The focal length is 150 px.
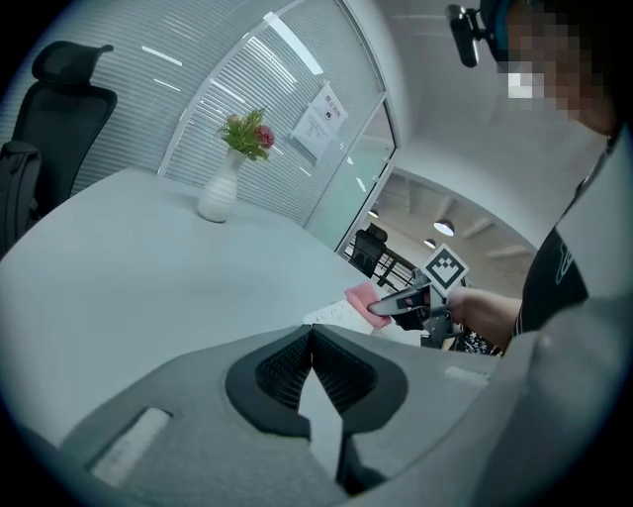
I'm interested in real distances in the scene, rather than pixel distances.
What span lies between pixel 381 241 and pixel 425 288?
6.414 feet

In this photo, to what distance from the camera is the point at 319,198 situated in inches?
52.91

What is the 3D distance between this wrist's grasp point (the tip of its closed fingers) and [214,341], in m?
0.12

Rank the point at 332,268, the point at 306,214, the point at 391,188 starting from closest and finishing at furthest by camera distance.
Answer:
the point at 332,268, the point at 306,214, the point at 391,188

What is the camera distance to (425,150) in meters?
1.80

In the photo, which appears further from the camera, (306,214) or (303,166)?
(306,214)

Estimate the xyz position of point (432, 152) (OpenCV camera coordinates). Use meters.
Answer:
(1.891, -1.574, 1.738)

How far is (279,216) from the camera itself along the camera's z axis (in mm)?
1006

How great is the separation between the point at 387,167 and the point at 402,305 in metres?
2.41

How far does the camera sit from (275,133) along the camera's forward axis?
0.75 m

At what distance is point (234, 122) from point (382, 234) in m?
2.07

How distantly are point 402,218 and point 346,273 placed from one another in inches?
163.19

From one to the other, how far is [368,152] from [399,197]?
2.64m

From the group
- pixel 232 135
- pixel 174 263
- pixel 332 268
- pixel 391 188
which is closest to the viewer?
pixel 174 263

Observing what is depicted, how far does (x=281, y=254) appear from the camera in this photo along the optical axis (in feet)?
1.41

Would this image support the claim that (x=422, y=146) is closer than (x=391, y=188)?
Yes

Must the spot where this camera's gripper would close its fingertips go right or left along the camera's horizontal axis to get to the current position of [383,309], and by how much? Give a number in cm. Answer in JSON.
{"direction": "right", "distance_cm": 12.7}

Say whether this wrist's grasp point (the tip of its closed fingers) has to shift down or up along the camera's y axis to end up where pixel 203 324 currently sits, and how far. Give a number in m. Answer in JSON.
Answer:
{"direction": "down", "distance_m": 0.029}

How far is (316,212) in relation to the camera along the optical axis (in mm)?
1414

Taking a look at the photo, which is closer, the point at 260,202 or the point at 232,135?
the point at 232,135

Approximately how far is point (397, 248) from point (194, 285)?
463.8 centimetres

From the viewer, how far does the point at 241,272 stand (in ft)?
0.85

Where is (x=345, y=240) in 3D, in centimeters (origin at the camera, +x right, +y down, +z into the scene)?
(48.3, -16.4, 221.4)

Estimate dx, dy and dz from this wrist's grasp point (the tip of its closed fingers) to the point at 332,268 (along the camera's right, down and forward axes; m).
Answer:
(0.066, 0.015, 0.458)

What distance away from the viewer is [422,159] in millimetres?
1823

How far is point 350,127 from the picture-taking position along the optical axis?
42.74 inches

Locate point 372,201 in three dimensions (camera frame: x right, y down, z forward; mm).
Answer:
(897, -756, 2134)
